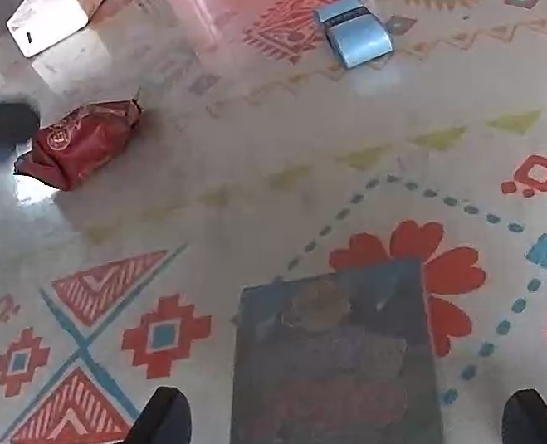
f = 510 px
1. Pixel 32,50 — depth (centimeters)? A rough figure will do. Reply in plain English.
From the viewpoint of this photo, pixel 32,50 is 51 centimeters away.
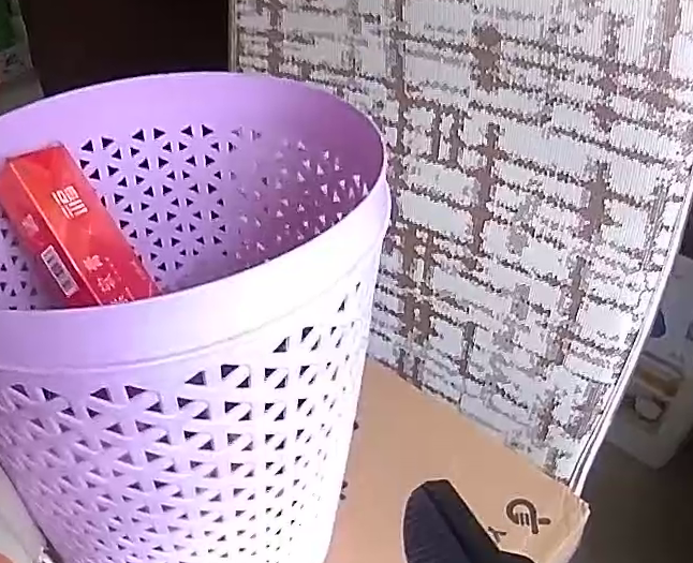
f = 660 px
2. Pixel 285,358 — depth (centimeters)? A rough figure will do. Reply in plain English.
From the viewpoint of this photo, pixel 285,358 is 21 centimeters away.
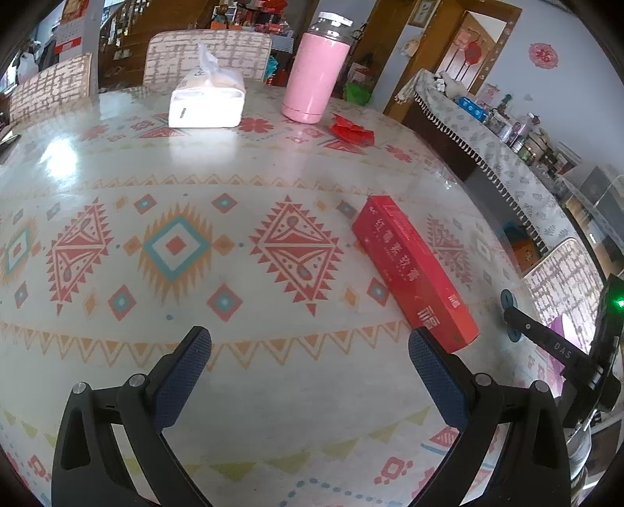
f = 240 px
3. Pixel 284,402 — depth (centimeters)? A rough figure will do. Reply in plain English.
From the viewpoint of this photo, pixel 284,402 is 12 centimeters away.
